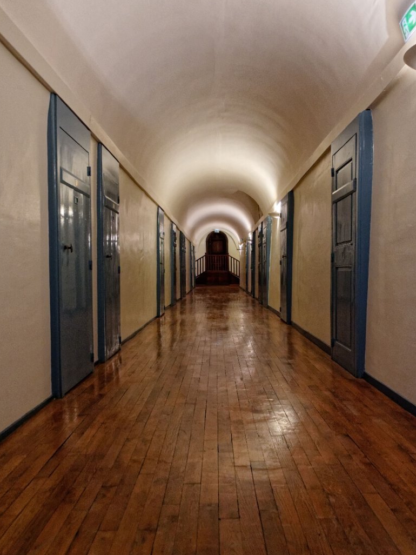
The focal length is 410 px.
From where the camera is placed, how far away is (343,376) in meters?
4.44

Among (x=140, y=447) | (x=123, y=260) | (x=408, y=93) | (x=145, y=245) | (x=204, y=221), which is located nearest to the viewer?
(x=140, y=447)

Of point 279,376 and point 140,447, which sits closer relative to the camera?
point 140,447

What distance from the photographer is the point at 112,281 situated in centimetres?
560

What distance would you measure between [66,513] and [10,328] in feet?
4.70

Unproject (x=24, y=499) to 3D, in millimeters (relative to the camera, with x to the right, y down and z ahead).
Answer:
(-933, 1131, 2063)

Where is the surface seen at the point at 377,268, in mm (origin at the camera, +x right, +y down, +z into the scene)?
(1668, -89, 4025)

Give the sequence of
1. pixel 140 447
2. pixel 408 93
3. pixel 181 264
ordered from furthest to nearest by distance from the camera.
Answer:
pixel 181 264, pixel 408 93, pixel 140 447

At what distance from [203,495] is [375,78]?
12.6 feet

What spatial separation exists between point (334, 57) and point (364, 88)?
467 millimetres

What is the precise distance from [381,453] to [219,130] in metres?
7.01

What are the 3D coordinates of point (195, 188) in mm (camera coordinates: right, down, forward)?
(-413, -2885, 13412)

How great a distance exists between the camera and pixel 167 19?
13.6ft

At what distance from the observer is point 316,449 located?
2.63 m

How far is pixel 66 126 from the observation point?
389 cm

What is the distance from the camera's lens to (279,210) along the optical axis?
10178mm

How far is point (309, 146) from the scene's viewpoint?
6561 mm

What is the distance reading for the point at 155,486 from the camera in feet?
7.16

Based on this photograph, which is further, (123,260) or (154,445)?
(123,260)

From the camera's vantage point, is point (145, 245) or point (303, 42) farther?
point (145, 245)

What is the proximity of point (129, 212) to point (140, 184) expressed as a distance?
0.91 meters

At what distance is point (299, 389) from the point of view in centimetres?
395

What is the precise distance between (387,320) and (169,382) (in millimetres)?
2222
